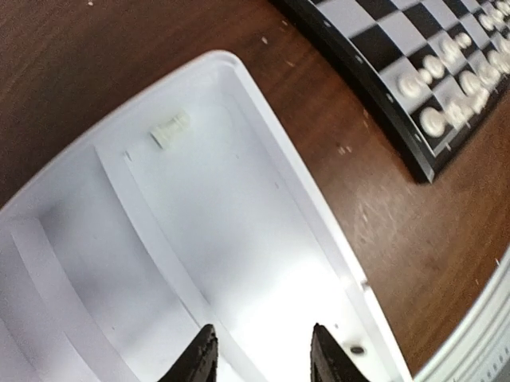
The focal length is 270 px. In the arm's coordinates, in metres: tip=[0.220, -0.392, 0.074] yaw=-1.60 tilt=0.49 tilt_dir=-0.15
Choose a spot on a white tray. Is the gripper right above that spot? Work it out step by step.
White tray: at (188, 246)
Where the gripper would land: (258, 293)
Gap right in the picture ≈ -0.041 m
Gap up in the picture ≈ 0.029 m
Picture right, in the arm's axes = (cos(yaw), sin(yaw)) = (cos(-1.60), sin(-1.60)) = (-0.029, -1.000)
Picture up, in the arm's axes = (-sin(yaw), cos(yaw)) = (1.000, -0.029)
Move = gap right · picture right + gap up · picture up = -0.041 · (-0.029, -1.000) + 0.029 · (1.000, -0.029) = (0.030, 0.040) m
Goal = tip + move = (0.220, -0.392) + (0.030, 0.040) = (0.250, -0.352) m
Distance to move = √(0.030² + 0.040²) = 0.050 m
Lined up (within 0.02 m)? 0.050 ≥ 0.02, so no
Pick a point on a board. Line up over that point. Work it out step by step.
Board: at (408, 55)
Where the gripper would land: (258, 293)
Gap right in the picture ≈ 0.103 m
Gap up in the picture ≈ 0.157 m
Picture right, in the arm's axes = (cos(yaw), sin(yaw)) = (cos(-1.60), sin(-1.60)) = (-0.029, -1.000)
Picture up, in the arm's axes = (-sin(yaw), cos(yaw)) = (1.000, -0.029)
Move = gap right · picture right + gap up · picture up = 0.103 · (-0.029, -1.000) + 0.157 · (1.000, -0.029) = (0.154, -0.108) m
Goal = tip + move = (0.220, -0.392) + (0.154, -0.108) = (0.374, -0.500) m
Distance to move = √(0.154² + (-0.108)²) = 0.188 m
Lined up before moving (within 0.02 m)? 0.188 ≥ 0.02, so no
